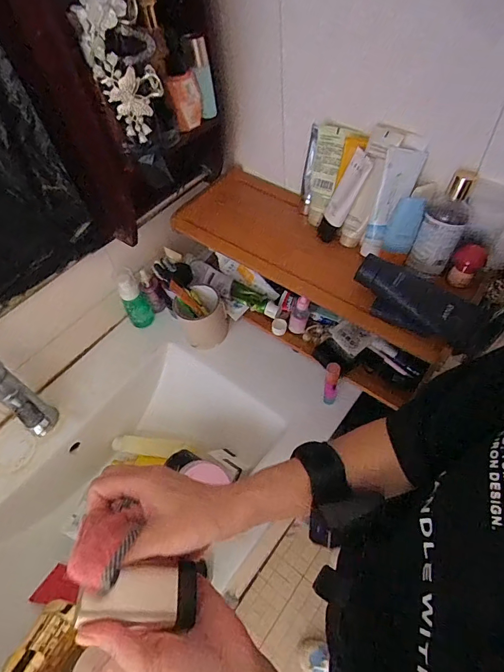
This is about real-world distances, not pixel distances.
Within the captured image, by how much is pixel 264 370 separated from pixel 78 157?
0.43m

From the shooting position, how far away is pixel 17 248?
0.54m

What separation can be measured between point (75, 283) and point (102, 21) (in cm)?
40.0

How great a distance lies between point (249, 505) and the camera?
325 mm

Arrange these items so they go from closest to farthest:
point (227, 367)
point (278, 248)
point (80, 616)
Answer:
point (80, 616)
point (278, 248)
point (227, 367)

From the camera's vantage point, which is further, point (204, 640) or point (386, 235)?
point (386, 235)

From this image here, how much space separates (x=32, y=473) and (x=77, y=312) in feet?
0.90

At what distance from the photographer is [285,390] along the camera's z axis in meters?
0.67

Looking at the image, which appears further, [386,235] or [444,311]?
[386,235]

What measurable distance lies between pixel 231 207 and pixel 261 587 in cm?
105.0

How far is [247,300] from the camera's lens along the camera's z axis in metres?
0.72

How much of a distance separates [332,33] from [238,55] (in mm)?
152

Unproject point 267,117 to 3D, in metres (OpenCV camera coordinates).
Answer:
(0.027, -0.382, 0.683)

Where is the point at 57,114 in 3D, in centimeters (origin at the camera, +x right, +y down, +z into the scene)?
(-24.6, -28.0, 49.2)

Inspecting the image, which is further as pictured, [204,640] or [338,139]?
[338,139]

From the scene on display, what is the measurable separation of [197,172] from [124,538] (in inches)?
24.00

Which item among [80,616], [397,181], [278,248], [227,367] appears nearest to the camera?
[80,616]

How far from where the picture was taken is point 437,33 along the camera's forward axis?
17.44 inches

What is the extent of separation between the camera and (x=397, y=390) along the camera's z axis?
24.97 inches

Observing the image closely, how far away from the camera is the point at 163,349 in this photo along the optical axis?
0.74 metres

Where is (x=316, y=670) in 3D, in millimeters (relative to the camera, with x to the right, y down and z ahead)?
(165, 849, 989)

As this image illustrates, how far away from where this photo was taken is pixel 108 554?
28.3cm

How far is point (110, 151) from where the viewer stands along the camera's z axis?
20.25 inches
